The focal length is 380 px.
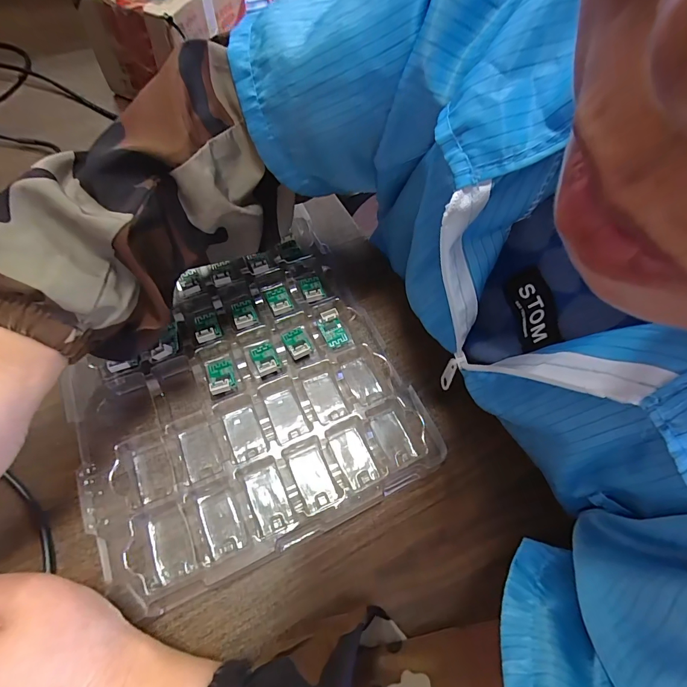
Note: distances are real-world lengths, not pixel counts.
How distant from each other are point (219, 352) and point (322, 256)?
0.399ft

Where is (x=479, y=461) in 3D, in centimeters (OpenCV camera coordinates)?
(9.2, 8.0, 25.9)

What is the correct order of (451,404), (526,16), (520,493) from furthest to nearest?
(451,404) > (520,493) > (526,16)

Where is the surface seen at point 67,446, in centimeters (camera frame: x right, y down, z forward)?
(-17.8, 6.6, 24.6)

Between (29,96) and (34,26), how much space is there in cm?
12.7

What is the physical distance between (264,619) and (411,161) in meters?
0.270

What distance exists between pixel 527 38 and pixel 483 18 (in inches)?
1.46

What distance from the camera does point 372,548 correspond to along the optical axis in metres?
0.230

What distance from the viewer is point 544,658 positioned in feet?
0.536

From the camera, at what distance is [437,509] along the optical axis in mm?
244

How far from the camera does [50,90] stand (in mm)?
413

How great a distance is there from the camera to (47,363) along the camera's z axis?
17.5 cm

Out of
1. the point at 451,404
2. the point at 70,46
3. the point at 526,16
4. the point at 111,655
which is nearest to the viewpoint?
the point at 526,16

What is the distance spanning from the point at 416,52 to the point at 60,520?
12.41 inches

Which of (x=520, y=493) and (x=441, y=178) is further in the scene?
(x=520, y=493)

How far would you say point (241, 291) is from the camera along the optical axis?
11.95 inches

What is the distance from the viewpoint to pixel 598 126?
66 mm

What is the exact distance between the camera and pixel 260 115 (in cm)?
21.4

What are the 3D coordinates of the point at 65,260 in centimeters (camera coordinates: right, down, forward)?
(-12.8, -3.8, 17.5)

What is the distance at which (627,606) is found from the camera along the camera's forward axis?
0.154m

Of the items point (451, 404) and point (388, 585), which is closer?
point (388, 585)

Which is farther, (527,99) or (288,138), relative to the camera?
(288,138)

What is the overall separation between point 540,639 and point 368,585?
0.293 ft
